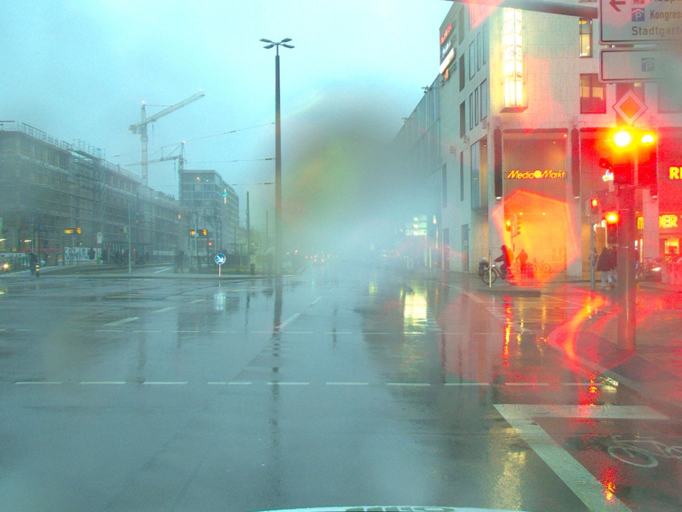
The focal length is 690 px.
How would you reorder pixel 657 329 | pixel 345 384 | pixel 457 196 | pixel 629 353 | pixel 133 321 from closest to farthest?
1. pixel 345 384
2. pixel 629 353
3. pixel 657 329
4. pixel 133 321
5. pixel 457 196

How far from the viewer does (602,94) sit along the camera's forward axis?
1068 centimetres

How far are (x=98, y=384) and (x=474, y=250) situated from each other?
44.7 metres

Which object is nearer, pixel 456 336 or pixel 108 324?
pixel 108 324

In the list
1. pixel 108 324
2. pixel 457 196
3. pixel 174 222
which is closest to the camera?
pixel 108 324

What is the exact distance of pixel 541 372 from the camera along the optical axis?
28.3 feet

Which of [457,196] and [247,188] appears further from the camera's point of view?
[457,196]

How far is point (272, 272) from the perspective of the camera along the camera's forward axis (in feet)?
148

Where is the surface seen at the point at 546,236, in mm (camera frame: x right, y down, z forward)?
(15376, -1366, 50956)

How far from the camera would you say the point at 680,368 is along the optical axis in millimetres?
8819

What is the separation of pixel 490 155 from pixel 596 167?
116 feet

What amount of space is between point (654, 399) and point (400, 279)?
163 ft

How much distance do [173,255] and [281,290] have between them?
9.00 metres

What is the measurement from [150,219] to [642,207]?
33.5m

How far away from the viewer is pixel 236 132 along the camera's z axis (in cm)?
4565

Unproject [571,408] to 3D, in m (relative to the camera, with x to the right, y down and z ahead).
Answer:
(2.28, 1.44, 6.74)

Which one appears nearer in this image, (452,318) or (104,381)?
(104,381)

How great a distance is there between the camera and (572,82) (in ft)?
35.3

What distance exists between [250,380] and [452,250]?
49461 mm

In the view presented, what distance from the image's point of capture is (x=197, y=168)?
1534 inches

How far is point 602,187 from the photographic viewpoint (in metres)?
10.8

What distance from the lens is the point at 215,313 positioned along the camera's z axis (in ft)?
129

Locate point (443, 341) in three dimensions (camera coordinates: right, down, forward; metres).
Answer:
(8.44, 6.62, 56.12)
